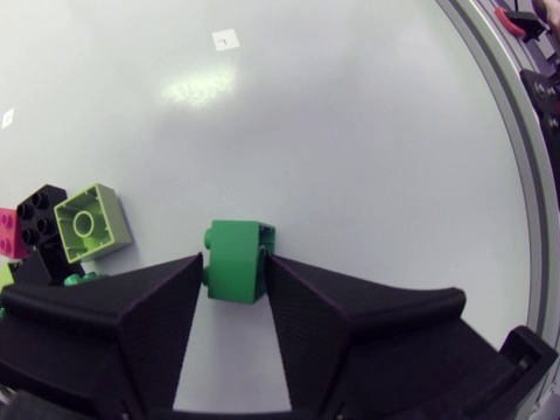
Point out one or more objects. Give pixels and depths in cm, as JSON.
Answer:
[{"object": "green brick", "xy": [243, 253], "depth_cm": 9.8}, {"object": "tabletop", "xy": [338, 152], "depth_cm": 14.1}]

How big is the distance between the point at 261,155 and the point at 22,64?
0.807 feet

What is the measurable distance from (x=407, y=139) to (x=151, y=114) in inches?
6.14

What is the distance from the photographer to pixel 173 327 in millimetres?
66

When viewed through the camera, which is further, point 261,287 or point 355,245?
point 355,245

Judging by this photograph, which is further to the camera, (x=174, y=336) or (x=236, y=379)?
(x=236, y=379)

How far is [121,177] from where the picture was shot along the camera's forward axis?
0.418ft

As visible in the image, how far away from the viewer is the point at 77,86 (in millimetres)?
130

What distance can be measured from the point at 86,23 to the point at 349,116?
8.85 inches

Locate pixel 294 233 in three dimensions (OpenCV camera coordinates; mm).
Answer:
(8, 12, 134)

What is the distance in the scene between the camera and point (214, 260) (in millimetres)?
98

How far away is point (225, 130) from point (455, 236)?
0.157 metres

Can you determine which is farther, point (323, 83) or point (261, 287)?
point (323, 83)

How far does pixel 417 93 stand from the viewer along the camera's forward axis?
153 millimetres

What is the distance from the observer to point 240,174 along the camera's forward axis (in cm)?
13.4

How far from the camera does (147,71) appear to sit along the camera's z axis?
136 mm

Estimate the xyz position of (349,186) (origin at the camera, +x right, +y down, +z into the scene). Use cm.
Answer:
(3.8, -1.2, 14.0)

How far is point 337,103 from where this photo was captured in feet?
0.475
